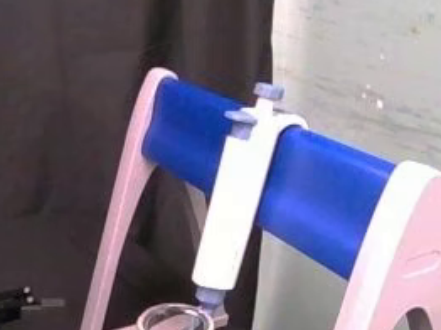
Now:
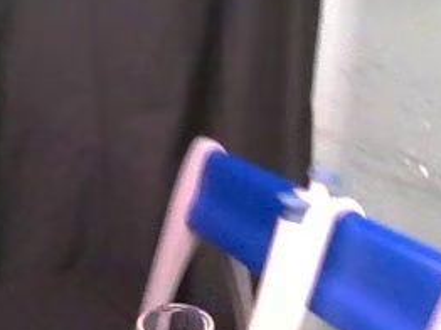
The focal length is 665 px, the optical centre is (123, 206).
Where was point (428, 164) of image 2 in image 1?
[383, 97]
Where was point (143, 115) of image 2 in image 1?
[103, 55]
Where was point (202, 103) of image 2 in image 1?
[162, 42]
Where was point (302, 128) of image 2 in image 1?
[261, 66]
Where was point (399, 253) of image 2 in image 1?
[339, 161]
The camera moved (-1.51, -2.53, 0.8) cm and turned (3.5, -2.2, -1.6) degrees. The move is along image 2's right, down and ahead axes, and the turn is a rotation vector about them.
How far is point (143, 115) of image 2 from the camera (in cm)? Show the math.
In image 1: (103, 55)
Lens distortion: small
Corrected for the turn = (103, 55) rotated by (-3.5, 2.2, 1.6) degrees = (132, 97)
Parallax in y = 97 − 115 = -18 px
Pixels from centre = 97 − 206 = -109 px
Depth = (focal length × move down − pixels from centre × move ahead) ÷ parallax = (665 × (-2.53) − (-109) × 0.8) ÷ (-18) = (-1682.45 − (-87.2)) ÷ (-18) = -1595.25 ÷ (-18) = 88.6 cm
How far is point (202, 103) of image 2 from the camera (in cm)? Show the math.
In image 1: (162, 42)
Lens distortion: small
Corrected for the turn = (162, 42) rotated by (-3.5, 2.2, 1.6) degrees = (191, 86)
Parallax in y = 86 − 103 = -17 px
Pixels from centre = 86 − 206 = -120 px
Depth = (focal length × move down − pixels from centre × move ahead) ÷ parallax = (665 × (-2.53) − (-120) × 0.8) ÷ (-17) = (-1682.45 − (-96)) ÷ (-17) = -1586.45 ÷ (-17) = 93.3 cm
